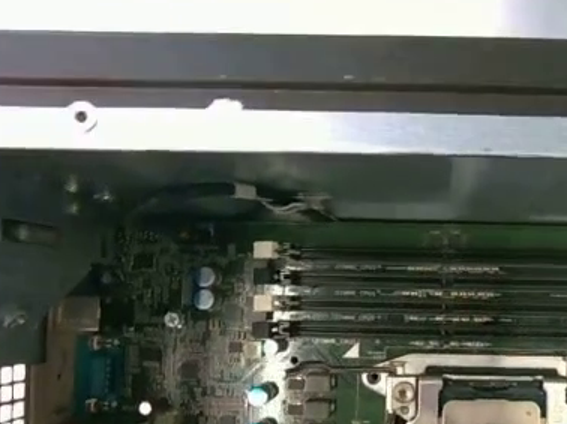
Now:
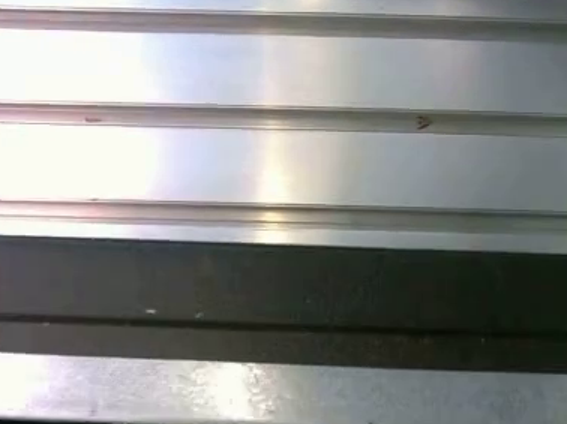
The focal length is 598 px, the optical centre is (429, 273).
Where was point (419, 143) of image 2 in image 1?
hidden
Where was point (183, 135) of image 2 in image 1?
hidden
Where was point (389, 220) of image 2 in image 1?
hidden
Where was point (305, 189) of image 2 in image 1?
hidden
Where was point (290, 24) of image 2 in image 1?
out of view
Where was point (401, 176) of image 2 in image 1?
hidden
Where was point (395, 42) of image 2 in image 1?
out of view
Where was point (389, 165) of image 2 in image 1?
hidden
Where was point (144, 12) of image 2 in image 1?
out of view
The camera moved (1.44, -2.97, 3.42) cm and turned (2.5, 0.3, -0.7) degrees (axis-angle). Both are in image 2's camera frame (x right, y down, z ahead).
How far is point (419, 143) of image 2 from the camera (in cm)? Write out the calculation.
Same point in image 1: hidden, so can't triangulate
Depth ≈ 24.1 cm
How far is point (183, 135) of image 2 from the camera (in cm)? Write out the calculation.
Same point in image 1: hidden, so can't triangulate
Depth ≈ 24.0 cm
